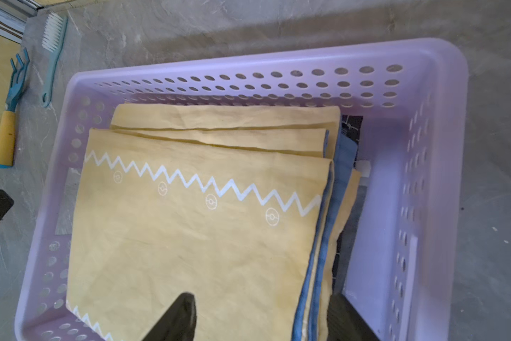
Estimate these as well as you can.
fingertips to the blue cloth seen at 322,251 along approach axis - 4.7 centimeters
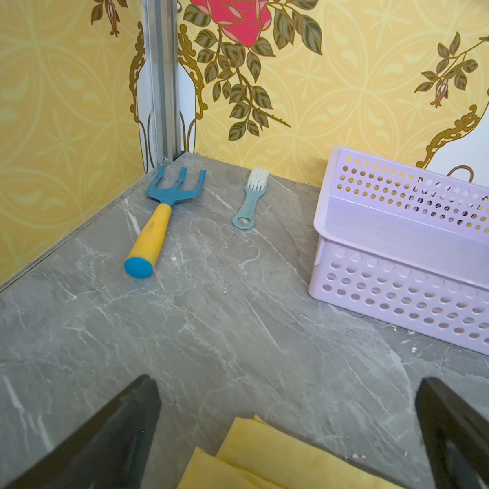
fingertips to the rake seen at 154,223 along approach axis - 21.7 centimeters
